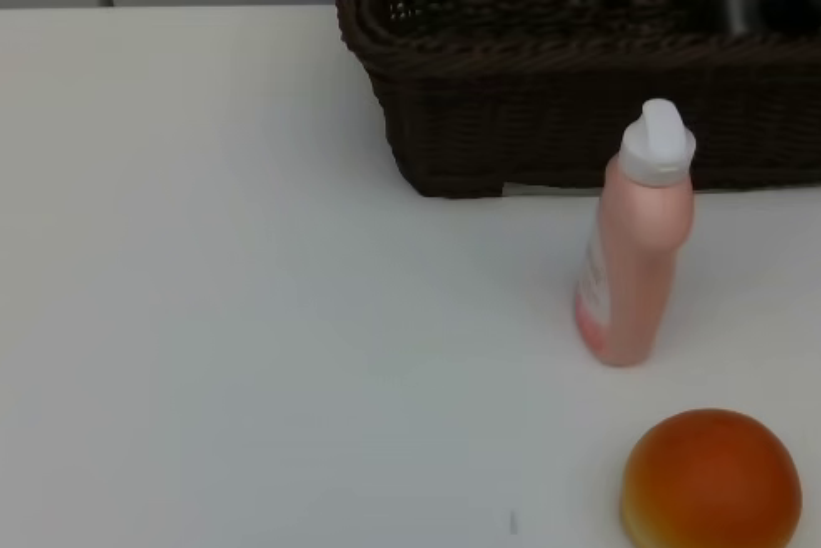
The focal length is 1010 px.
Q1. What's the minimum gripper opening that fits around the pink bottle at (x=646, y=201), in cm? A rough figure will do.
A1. ~4 centimeters.

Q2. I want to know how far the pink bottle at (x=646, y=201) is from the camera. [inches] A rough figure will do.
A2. ~16 inches.

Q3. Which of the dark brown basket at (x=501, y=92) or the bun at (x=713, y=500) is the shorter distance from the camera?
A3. The bun.

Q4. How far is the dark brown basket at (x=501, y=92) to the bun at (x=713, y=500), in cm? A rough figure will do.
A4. ~20 centimeters.

